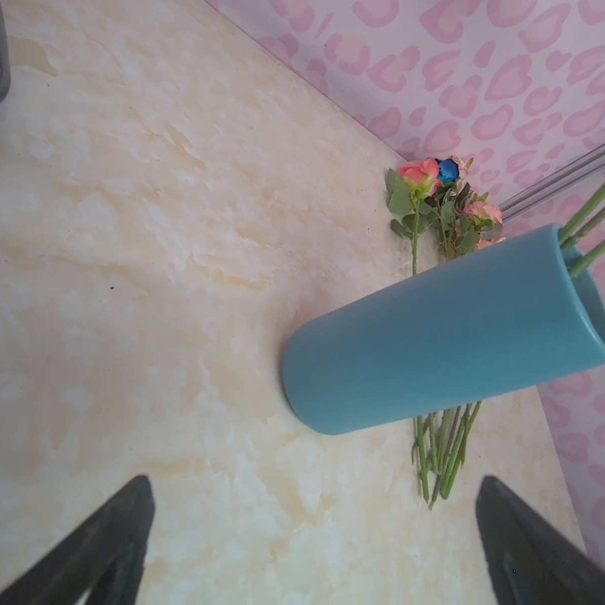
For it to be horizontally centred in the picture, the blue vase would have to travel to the left.
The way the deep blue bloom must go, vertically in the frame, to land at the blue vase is down.
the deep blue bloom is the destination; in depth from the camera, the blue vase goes farther
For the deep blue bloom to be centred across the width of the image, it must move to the left.
